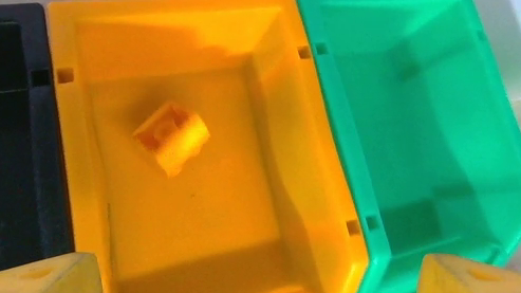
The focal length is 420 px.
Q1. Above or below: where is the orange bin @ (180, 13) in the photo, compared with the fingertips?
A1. above

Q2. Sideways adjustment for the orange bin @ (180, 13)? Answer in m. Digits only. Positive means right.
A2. -0.038

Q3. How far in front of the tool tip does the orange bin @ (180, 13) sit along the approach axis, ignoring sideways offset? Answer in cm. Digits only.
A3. 12.6

